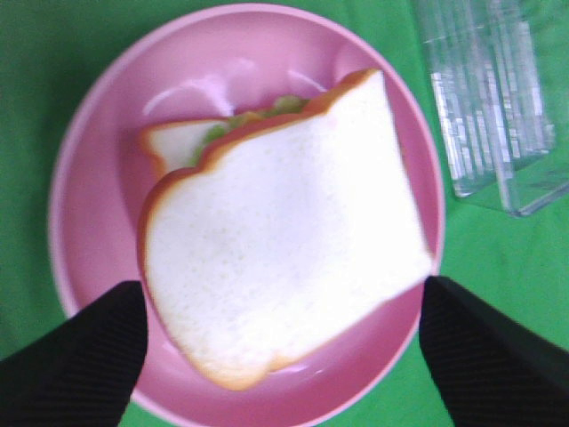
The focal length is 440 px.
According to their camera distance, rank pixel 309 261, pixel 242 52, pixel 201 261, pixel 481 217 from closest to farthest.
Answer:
1. pixel 201 261
2. pixel 309 261
3. pixel 242 52
4. pixel 481 217

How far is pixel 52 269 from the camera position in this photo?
0.628 ft

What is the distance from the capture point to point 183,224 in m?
0.161

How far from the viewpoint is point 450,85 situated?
11.98 inches

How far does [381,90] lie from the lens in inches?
7.63

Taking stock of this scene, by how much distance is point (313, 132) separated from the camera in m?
0.183

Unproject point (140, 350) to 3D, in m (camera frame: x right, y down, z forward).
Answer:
(-0.037, 0.041, 0.115)

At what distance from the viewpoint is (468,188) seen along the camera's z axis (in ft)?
1.029

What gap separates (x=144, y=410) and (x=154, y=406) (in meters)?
0.037

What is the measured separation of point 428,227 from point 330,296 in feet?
0.337

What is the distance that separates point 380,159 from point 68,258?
0.447 ft

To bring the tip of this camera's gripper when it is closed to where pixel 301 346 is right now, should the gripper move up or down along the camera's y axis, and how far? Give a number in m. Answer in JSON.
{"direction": "down", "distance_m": 0.034}

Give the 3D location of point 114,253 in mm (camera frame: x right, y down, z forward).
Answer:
(-76, 27, 198)

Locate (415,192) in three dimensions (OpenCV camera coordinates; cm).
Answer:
(8.1, -0.1, 26.7)

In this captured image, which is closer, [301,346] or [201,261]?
[201,261]

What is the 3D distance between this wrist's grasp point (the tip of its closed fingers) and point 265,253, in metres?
0.057

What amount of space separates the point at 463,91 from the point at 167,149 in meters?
0.222

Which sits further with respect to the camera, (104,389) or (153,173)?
(153,173)

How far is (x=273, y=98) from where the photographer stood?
0.230 meters

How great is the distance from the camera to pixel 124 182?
0.652 ft

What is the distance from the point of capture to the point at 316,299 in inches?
7.50

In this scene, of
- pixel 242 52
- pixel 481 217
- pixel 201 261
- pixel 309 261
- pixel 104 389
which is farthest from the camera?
pixel 481 217

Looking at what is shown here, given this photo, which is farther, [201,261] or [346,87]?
[346,87]

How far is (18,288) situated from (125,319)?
0.111 m

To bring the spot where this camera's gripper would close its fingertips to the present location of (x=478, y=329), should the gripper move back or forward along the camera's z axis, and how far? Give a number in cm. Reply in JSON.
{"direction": "back", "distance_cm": 3.0}

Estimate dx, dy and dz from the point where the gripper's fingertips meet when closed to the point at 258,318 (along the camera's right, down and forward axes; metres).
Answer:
(-0.010, 0.019, 0.058)

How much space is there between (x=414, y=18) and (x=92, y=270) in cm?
24.1
